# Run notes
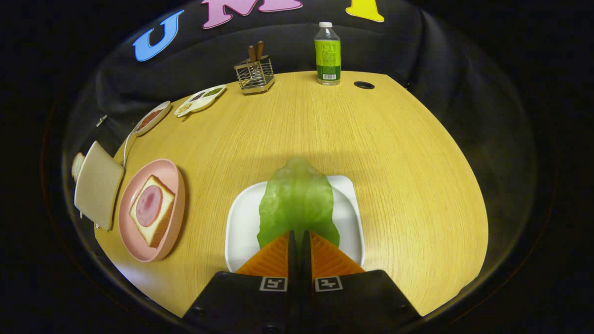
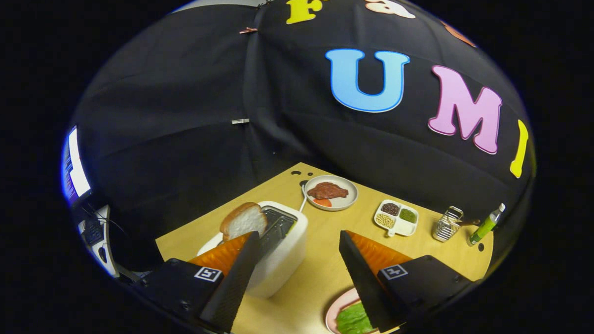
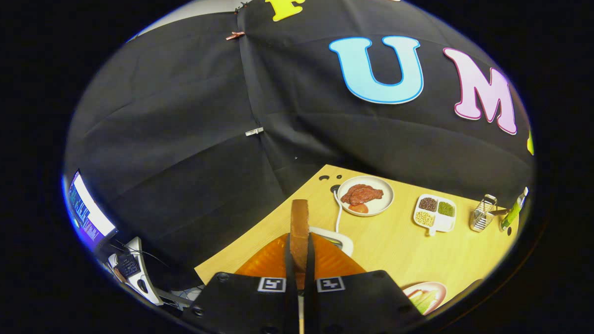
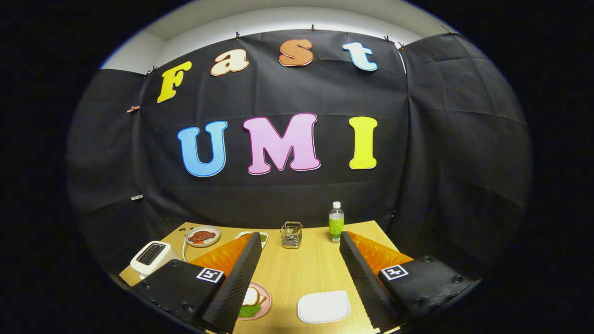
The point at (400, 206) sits 35.8 in from the camera.
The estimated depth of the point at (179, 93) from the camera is 28.7 in.
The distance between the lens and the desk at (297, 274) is 17.2 in.
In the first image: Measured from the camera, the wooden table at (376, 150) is 8.0 in away.
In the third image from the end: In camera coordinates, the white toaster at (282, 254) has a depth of 8.4 in.
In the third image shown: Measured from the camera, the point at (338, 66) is 19.4 in away.
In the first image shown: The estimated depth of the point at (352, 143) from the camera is 8.6 in.
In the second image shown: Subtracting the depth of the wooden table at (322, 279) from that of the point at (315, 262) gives 2.1 in.
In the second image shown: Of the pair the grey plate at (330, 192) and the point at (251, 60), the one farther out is the point at (251, 60).
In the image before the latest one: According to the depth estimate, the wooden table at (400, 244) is 13.1 in from the camera.
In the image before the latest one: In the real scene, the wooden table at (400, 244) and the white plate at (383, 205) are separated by 7.3 in, point to point.
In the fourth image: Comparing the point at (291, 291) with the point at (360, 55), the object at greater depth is the point at (360, 55).
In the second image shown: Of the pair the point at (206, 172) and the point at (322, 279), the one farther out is the point at (206, 172).
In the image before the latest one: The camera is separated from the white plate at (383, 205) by 19.4 in.
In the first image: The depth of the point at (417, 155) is 7.4 in.
